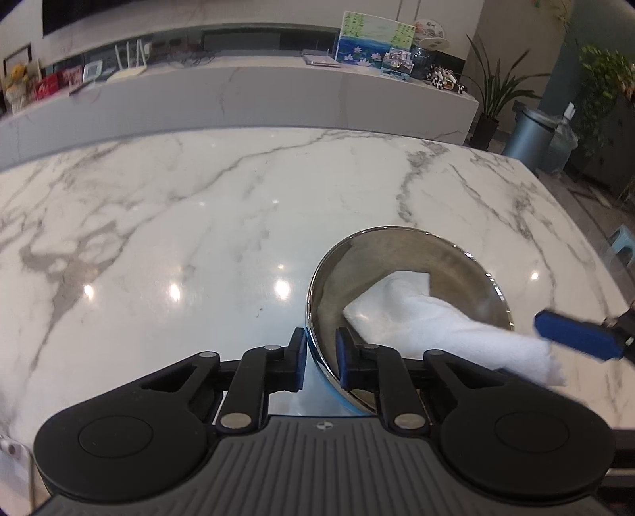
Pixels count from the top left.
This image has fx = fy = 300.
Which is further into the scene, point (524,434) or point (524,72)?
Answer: Point (524,72)
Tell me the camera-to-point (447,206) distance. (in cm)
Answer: 34.8 centimeters
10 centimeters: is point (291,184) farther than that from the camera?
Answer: Yes
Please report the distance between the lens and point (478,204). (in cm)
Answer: 37.0 centimeters
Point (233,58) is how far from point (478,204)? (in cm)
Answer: 134.5 centimeters
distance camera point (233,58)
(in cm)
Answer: 112.5 centimeters
